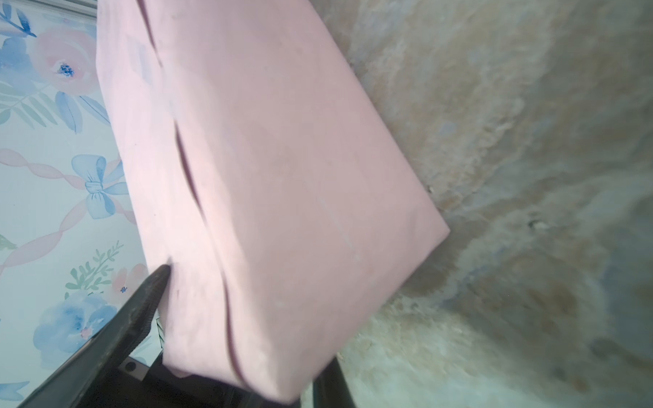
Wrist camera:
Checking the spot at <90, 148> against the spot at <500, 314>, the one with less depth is the spot at <500, 314>.
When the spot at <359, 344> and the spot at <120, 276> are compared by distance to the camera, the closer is the spot at <359, 344>.
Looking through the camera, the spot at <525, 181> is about 82 millimetres away.
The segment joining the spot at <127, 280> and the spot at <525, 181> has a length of 753 millimetres.
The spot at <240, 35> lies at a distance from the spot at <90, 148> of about 709 millimetres.
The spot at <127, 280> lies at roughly 559 millimetres from the camera.
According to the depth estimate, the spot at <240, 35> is 66 millimetres from the camera.
